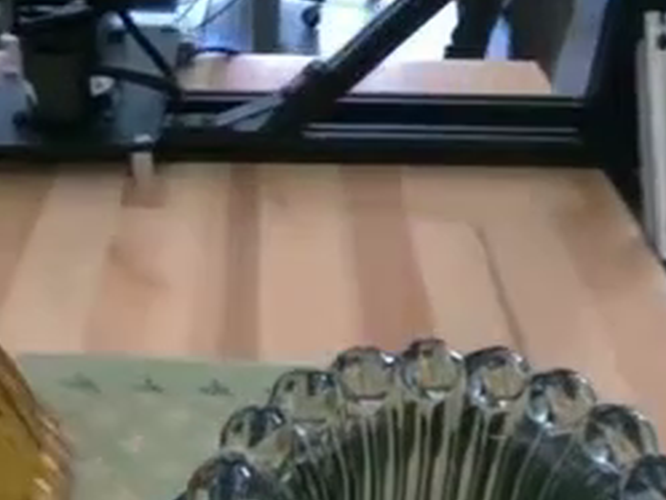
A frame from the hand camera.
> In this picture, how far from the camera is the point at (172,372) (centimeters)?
Approximately 22.1 cm.
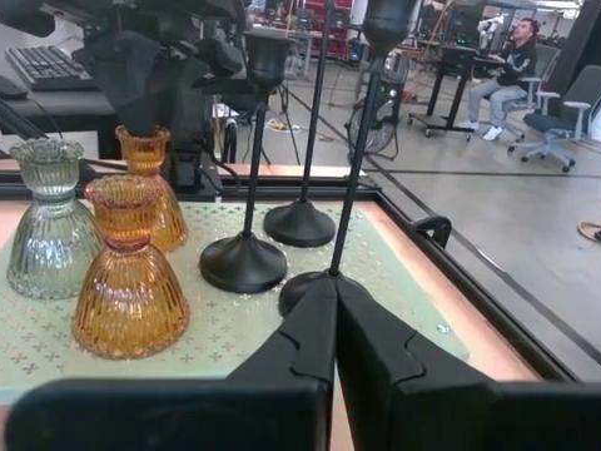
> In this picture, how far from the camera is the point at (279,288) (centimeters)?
Approximately 30.0 cm.
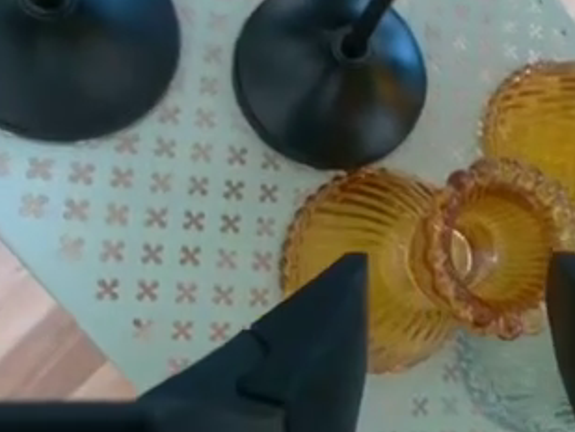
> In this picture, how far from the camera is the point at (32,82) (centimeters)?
Approximately 19.0 cm.
